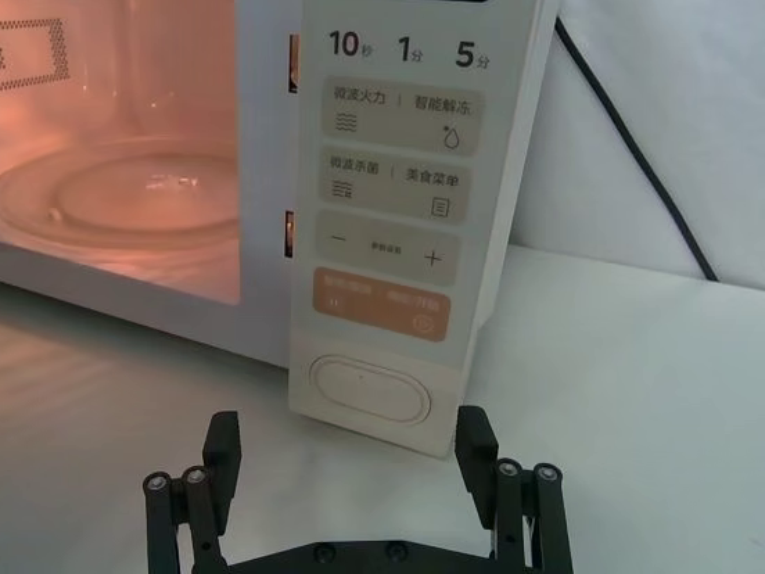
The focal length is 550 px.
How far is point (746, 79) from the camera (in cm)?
37.9
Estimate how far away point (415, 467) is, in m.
0.262
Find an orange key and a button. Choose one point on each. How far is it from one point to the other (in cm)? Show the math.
Orange key: pixel (383, 307), depth ≈ 22.8 cm
Button: pixel (367, 391), depth ≈ 25.0 cm
Gap across the image ≈ 4.2 cm
Depth gap = 25.0 - 22.8 = 2.2 cm
Total distance = √(gap across the image² + depth gap²) = √(4.2² + 2.2²) = 4.7 cm
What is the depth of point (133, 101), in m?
0.610
